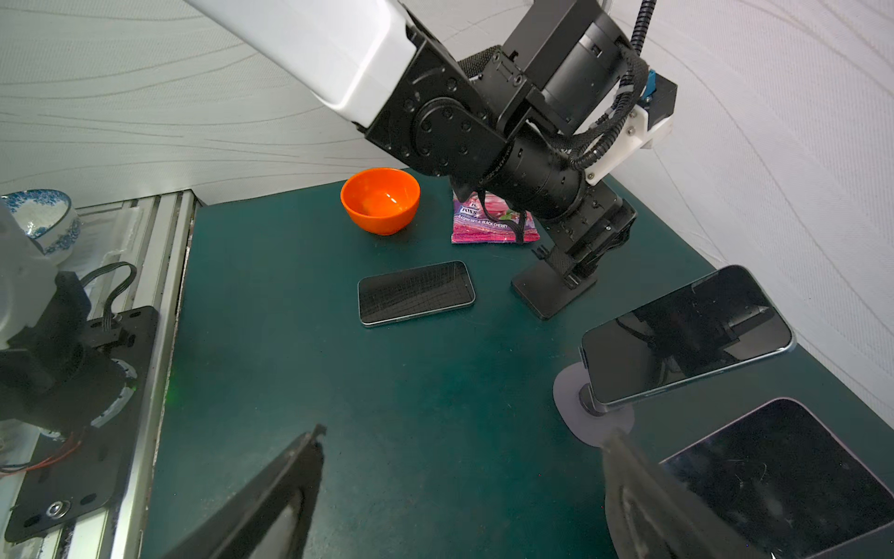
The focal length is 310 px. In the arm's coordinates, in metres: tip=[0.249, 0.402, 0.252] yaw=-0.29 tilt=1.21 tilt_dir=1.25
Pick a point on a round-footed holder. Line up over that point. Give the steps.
Round-footed holder: pixel (575, 411)
Going straight down, the gripper lands at: (437, 532)
Error right in the picture ≈ 0.144 m
Error up in the picture ≈ 0.096 m
Picture right, in the arm's axes = (cos(yaw), sin(yaw)) = (cos(-0.29), sin(-0.29)) = (0.958, -0.286)
Picture up, in the arm's axes = (-sin(yaw), cos(yaw)) = (0.286, 0.958)
Move = error right × picture right + error up × picture up = 0.144 × (0.958, -0.286) + 0.096 × (0.286, 0.958) = (0.165, 0.051) m
Goal = tip + move = (0.249, 0.402) + (0.165, 0.051) = (0.414, 0.453) m
Distance to move = √(0.165² + 0.051²) = 0.173 m
Lined up already (within 0.02 m)? 0.173 ≥ 0.02, so no
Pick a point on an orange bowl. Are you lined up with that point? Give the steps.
Orange bowl: pixel (380, 198)
Going straight down, the gripper lands at: (437, 532)
Error right in the picture ≈ -0.109 m
Error up in the picture ≈ 0.383 m
Picture right, in the arm's axes = (cos(yaw), sin(yaw)) = (cos(-0.29), sin(-0.29)) = (0.958, -0.286)
Picture up, in the arm's axes = (-sin(yaw), cos(yaw)) = (0.286, 0.958)
Move = error right × picture right + error up × picture up = -0.109 × (0.958, -0.286) + 0.383 × (0.286, 0.958) = (0.005, 0.398) m
Goal = tip + move = (0.249, 0.402) + (0.005, 0.398) = (0.254, 0.800) m
Distance to move = √(0.005² + 0.398²) = 0.398 m
Lined up (within 0.02 m)? 0.398 ≥ 0.02, so no
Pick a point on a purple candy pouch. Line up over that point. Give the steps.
Purple candy pouch: pixel (488, 223)
Going straight down, the gripper lands at: (437, 532)
Error right in the picture ≈ 0.061 m
Error up in the picture ≈ 0.346 m
Picture right, in the arm's axes = (cos(yaw), sin(yaw)) = (cos(-0.29), sin(-0.29)) = (0.958, -0.286)
Picture up, in the arm's axes = (-sin(yaw), cos(yaw)) = (0.286, 0.958)
Move = error right × picture right + error up × picture up = 0.061 × (0.958, -0.286) + 0.346 × (0.286, 0.958) = (0.157, 0.314) m
Goal = tip + move = (0.249, 0.402) + (0.157, 0.314) = (0.406, 0.716) m
Distance to move = √(0.157² + 0.314²) = 0.351 m
Lined up already (within 0.02 m)? 0.351 ≥ 0.02, so no
